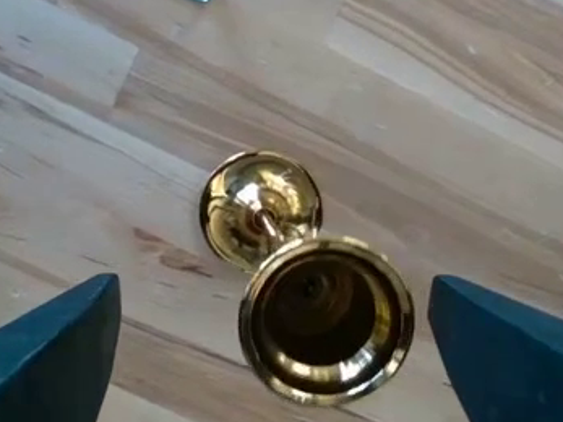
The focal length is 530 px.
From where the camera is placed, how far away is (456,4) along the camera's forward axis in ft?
0.947

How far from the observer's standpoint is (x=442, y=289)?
4.16 inches

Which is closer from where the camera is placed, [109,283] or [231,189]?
[109,283]

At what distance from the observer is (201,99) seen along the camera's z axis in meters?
0.280

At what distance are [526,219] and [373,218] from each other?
87 mm

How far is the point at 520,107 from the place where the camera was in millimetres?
299

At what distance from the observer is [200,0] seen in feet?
0.899

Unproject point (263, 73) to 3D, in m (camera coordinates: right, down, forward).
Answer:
(-0.010, -0.074, 0.282)

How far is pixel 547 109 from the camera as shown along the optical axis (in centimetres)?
30.1

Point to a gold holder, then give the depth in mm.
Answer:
(323, 315), 107 mm

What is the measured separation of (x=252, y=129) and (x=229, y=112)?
0.59 inches

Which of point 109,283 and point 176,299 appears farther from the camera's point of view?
point 176,299

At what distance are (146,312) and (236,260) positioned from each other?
59 mm

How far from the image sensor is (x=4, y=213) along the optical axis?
0.907 ft

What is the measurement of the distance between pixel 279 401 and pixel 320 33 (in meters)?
0.208

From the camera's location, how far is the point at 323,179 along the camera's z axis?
0.292 meters

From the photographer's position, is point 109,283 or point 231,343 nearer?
point 109,283

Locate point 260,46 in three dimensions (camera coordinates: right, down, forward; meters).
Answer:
(-0.012, -0.088, 0.280)
